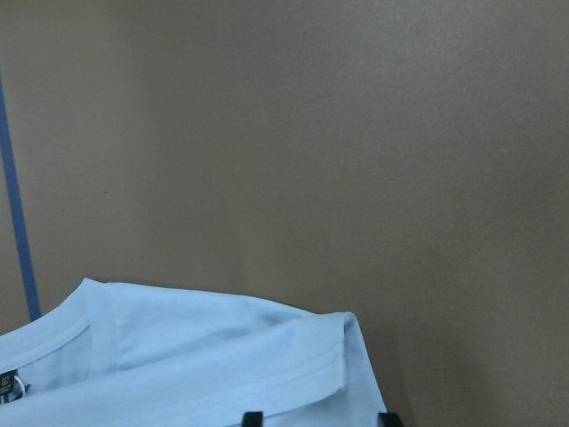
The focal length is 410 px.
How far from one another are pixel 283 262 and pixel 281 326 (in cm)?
3.5

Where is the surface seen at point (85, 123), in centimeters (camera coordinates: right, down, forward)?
(-14.3, -6.4, 29.3)

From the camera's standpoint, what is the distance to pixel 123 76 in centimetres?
28.5

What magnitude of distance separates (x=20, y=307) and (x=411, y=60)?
314 millimetres

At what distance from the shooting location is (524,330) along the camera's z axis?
0.196m

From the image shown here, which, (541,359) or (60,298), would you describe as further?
(60,298)

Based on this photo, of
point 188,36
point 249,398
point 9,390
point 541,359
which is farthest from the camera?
point 9,390

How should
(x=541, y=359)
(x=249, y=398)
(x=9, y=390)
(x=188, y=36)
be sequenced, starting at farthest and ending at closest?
(x=9, y=390) > (x=188, y=36) > (x=249, y=398) > (x=541, y=359)

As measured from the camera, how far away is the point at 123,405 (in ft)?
0.801

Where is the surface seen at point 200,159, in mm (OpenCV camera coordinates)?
(-54, -33, 260)

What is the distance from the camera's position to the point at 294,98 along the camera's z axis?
24.1 centimetres

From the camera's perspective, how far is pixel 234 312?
24.2 cm

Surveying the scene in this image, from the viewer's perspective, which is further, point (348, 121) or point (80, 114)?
point (80, 114)

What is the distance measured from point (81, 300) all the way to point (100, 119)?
126 mm

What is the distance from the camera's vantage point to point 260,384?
0.737 feet

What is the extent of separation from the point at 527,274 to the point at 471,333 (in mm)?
39

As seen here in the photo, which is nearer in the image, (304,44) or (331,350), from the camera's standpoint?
(331,350)

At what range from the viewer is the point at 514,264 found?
20.0 centimetres

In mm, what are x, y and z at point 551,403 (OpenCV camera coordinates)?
(124, 89, 190)

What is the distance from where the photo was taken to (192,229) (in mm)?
259

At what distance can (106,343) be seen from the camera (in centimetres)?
26.9

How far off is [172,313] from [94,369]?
0.232 feet

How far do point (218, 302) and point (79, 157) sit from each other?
14.9cm
